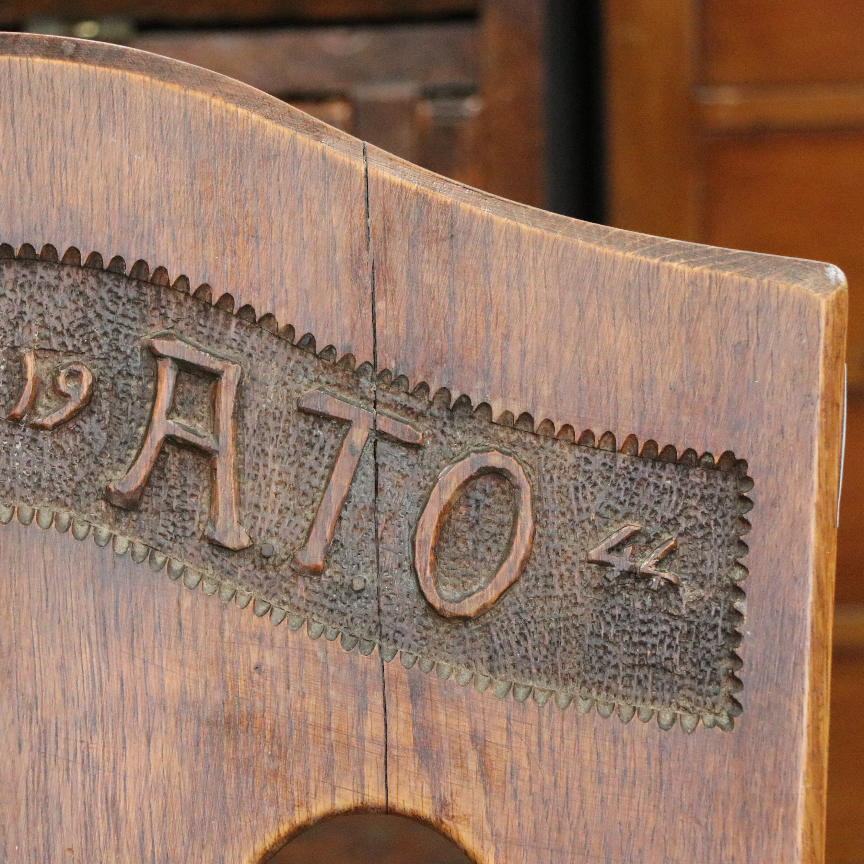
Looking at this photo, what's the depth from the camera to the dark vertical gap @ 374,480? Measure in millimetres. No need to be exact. 374 millimetres
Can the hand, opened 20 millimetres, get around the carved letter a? No
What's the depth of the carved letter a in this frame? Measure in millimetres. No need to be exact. 370 millimetres
